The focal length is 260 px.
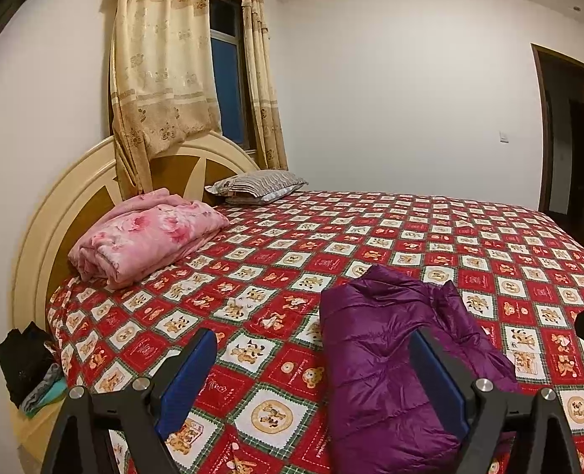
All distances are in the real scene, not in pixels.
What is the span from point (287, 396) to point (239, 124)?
1.936 metres

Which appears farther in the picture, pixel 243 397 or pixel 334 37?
pixel 334 37

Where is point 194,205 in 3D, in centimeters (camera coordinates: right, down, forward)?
(-37.8, -12.6, 94.6)

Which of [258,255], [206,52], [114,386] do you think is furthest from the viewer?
[206,52]

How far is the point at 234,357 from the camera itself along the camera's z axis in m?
0.365

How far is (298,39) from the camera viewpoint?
199.8cm

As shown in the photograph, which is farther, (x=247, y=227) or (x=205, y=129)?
(x=205, y=129)

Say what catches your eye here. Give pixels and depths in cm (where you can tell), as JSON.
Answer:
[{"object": "headboard", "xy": [44, 238]}, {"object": "pink blanket", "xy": [150, 233], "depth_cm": 70.9}, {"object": "folded purple jacket", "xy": [388, 371], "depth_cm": 23.9}, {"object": "bed", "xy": [518, 255], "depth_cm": 56.2}]

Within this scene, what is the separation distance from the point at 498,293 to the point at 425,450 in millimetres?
440

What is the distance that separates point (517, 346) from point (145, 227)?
3.158 ft

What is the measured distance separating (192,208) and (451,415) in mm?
964

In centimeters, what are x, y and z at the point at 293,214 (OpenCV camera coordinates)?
(0.7, -10.3, 116.4)

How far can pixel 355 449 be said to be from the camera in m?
0.174

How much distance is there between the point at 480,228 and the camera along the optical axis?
0.791 metres

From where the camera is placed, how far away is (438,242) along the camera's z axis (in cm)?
71.6

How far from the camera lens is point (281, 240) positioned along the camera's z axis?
85.5cm

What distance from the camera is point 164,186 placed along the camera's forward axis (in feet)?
3.944

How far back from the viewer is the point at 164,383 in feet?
0.228
